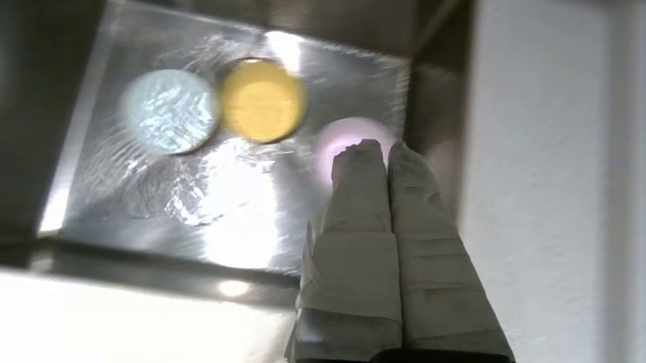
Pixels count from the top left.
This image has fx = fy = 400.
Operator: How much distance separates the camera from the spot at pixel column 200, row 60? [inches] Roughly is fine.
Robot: Measured from the camera, the spot at pixel column 200, row 60 is 25 inches away.
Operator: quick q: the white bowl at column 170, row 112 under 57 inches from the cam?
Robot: Yep
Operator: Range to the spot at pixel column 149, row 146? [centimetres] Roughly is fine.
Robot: The spot at pixel column 149, row 146 sits 57 centimetres from the camera.
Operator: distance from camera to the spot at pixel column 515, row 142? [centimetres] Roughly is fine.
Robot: The distance between the lens and the spot at pixel column 515, row 142 is 43 centimetres.
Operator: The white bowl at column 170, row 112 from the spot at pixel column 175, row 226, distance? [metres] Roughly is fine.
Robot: distance from the white bowl at column 170, row 112 to the spot at pixel column 175, row 226 is roughly 0.16 metres
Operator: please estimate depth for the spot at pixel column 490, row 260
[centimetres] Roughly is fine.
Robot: The range from the camera to the spot at pixel column 490, row 260 is 40 centimetres.
